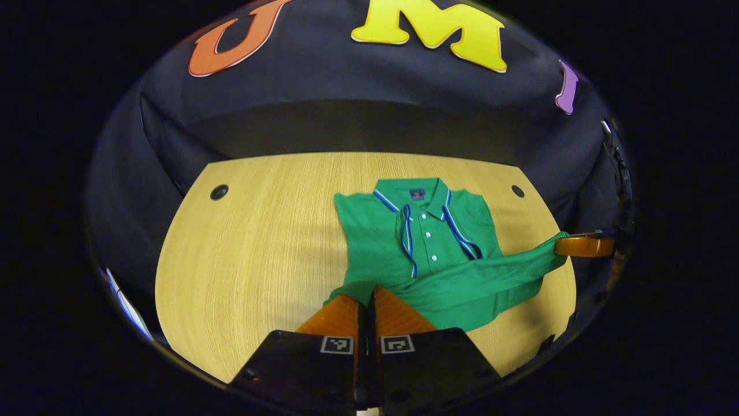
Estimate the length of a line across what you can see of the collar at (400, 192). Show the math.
Actual span ≈ 15.7 cm
Opposite edges: (374, 189), (449, 200)
Span in the image = sqrt((449 - 374)^2 + (200 - 189)^2) = 76 px
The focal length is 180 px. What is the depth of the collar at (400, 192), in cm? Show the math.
Depth = focal length * actual span / span in the image = 180 * 15.7 / 76 = 37.2 cm
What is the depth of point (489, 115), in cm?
31.9
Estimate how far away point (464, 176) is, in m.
0.432
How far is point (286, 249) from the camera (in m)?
0.286
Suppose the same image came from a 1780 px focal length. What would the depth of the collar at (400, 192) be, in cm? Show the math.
Depth = focal length * actual span / span in the image = 1780 * 15.7 / 76 = 367.7 cm
